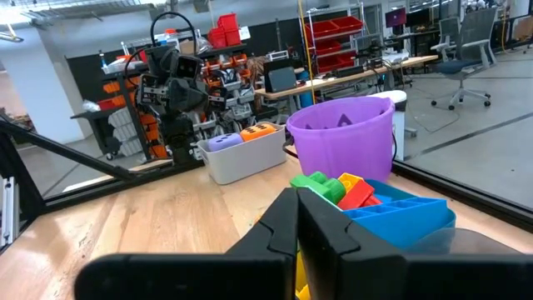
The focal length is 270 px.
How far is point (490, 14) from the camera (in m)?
3.145
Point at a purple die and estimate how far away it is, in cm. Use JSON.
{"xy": [225, 141], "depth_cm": 62.1}
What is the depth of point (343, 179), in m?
0.339
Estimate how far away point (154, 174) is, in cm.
70.6
